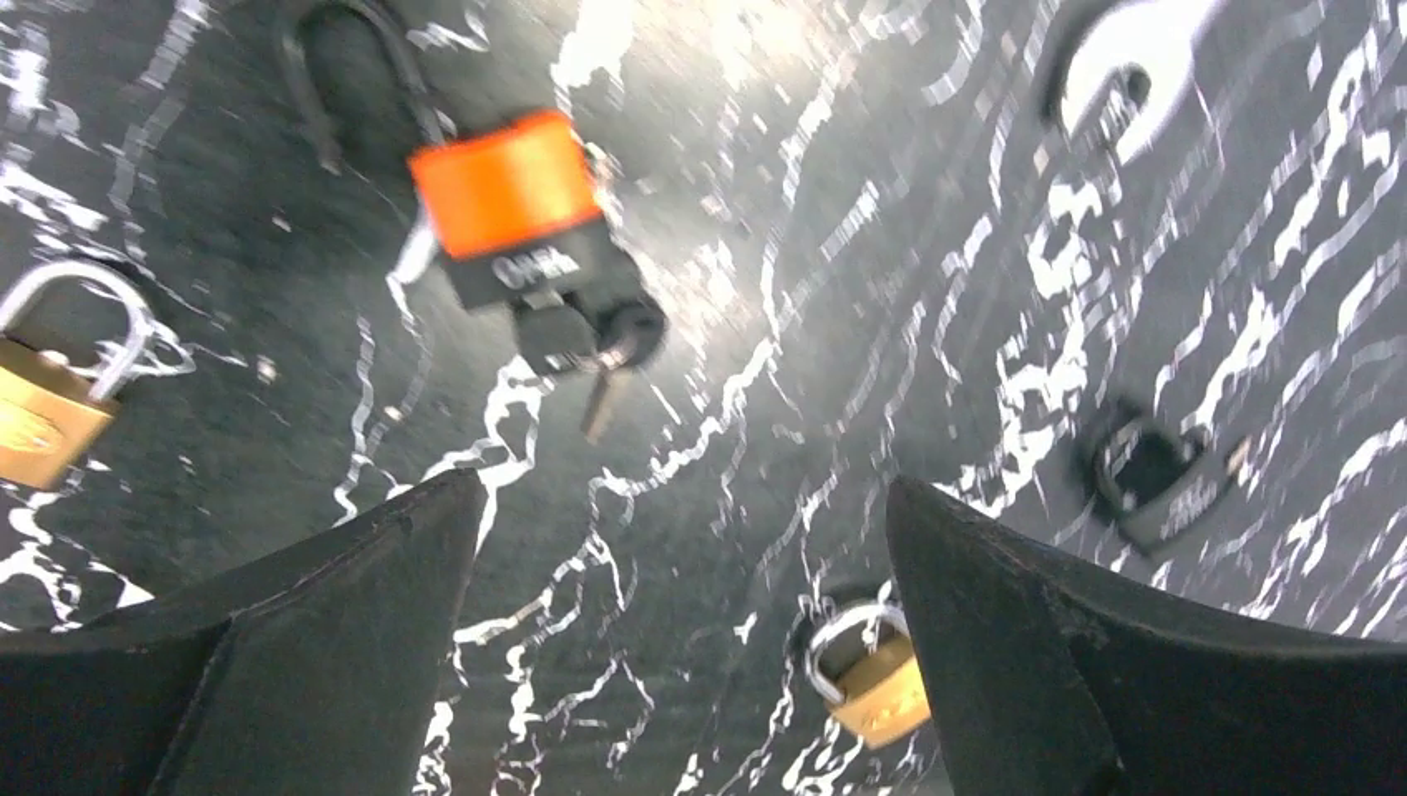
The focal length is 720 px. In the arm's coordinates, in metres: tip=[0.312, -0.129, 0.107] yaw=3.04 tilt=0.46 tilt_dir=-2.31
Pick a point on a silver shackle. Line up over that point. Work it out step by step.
Silver shackle: at (70, 269)
Where the gripper would land: (599, 321)
Gap right in the image ≈ -0.134 m
Gap up in the image ≈ 0.031 m
Image right, in the arm's axes = (cos(yaw), sin(yaw)) = (cos(3.04), sin(3.04)) = (-0.995, 0.101)
Image up, in the arm's axes = (-sin(yaw), cos(yaw)) = (-0.101, -0.995)
Move = gap right · image right + gap up · image up = -0.134 · (-0.995, 0.101) + 0.031 · (-0.101, -0.995) = (0.130, -0.044) m
New position = tip + move = (0.312, -0.129) + (0.130, -0.044) = (0.442, -0.173) m
Length of the move = √(0.130² + (-0.044)²) = 0.137 m
Lined up before moving (within 0.02 m)? 0.137 ≥ 0.02, so no
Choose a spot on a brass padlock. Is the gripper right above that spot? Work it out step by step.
Brass padlock: at (55, 405)
Where the gripper would land: (599, 321)
Gap right in the image ≈ -0.146 m
Gap up in the image ≈ -0.003 m
Image right, in the arm's axes = (cos(yaw), sin(yaw)) = (cos(3.04), sin(3.04)) = (-0.995, 0.101)
Image up, in the arm's axes = (-sin(yaw), cos(yaw)) = (-0.101, -0.995)
Move = gap right · image right + gap up · image up = -0.146 · (-0.995, 0.101) + (-0.003) · (-0.101, -0.995) = (0.146, -0.012) m
New position = tip + move = (0.312, -0.129) + (0.146, -0.012) = (0.458, -0.141) m
Length of the move = √(0.146² + (-0.012)²) = 0.146 m
Lined up (within 0.02 m)? 0.146 ≥ 0.02, so no
